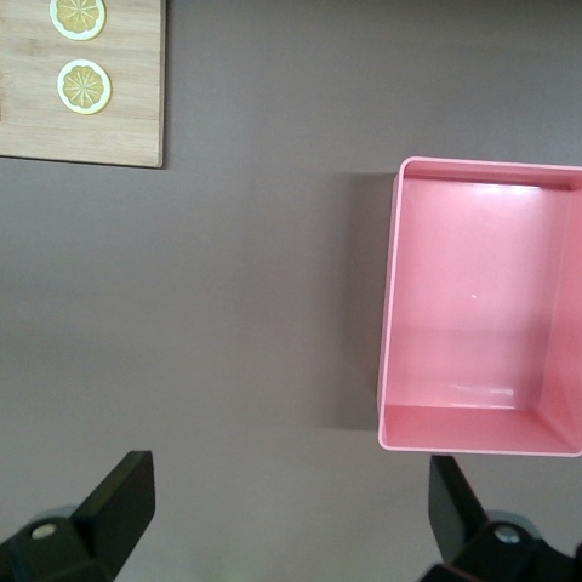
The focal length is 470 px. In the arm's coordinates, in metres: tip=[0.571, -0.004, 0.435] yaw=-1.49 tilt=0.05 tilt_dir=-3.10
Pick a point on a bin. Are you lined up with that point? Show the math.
Bin: pixel (387, 303)
Spot straight below the gripper: (315, 283)
Gap right in the picture ≈ 0.084 m
Gap up in the picture ≈ -0.018 m
Picture right, in the arm's axes = (cos(yaw), sin(yaw)) = (cos(-1.49), sin(-1.49)) = (0.081, -0.997)
Picture up, in the arm's axes = (-sin(yaw), cos(yaw)) = (0.997, 0.081)
Move = gap right * picture right + gap up * picture up = 0.084 * (0.081, -0.997) + (-0.018) * (0.997, 0.081) = (-0.011, -0.085) m
Target = tip + move = (0.571, -0.004) + (-0.011, -0.085) = (0.560, -0.089) m
Length of the move = sqrt((-0.011)^2 + (-0.085)^2) = 0.086 m
Lined up (within 0.02 m)? 0.086 >= 0.02, so no
